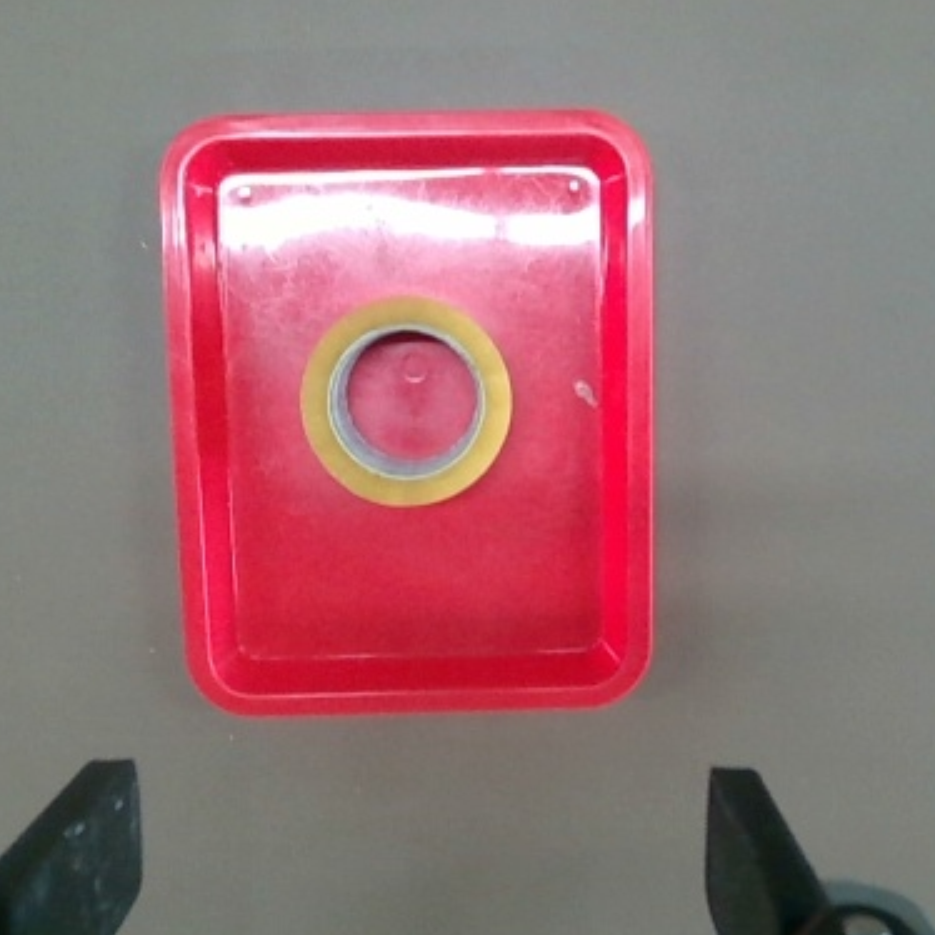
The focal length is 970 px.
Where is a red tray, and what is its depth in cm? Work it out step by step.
Location: (408, 296)
Edge pixels: (403, 116), (414, 709)
Size in pixels = √((414 - 403)² + (709 - 116)²) = 593 px
Actual size ≈ 32.9 cm
Distance from the camera = focal length × actual size / size in pixels = 970 × 32.9 / 593 = 53.8 cm
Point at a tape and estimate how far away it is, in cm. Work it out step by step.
Location: (376, 473)
Edge pixels: (301, 402), (511, 402)
Size in pixels = 511 - 301 = 210 px
Actual size ≈ 11.1 cm
Distance from the camera = focal length × actual size / size in pixels = 970 × 11.1 / 210 = 51.3 cm
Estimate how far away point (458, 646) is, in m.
0.579
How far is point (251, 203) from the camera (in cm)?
54.6
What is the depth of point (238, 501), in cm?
56.6
